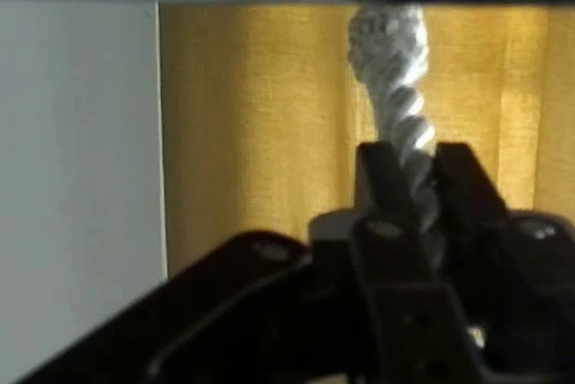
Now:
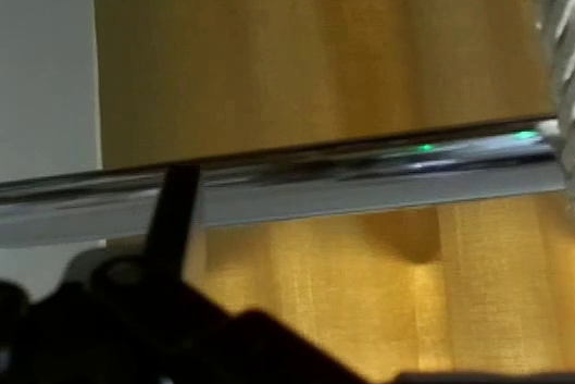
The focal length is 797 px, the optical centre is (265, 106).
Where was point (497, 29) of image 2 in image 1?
out of view
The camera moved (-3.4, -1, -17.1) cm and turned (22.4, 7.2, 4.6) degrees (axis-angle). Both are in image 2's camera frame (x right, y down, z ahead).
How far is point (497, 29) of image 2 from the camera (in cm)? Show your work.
Same point in image 1: out of view, so can't triangulate
Depth ~ 104.8 cm
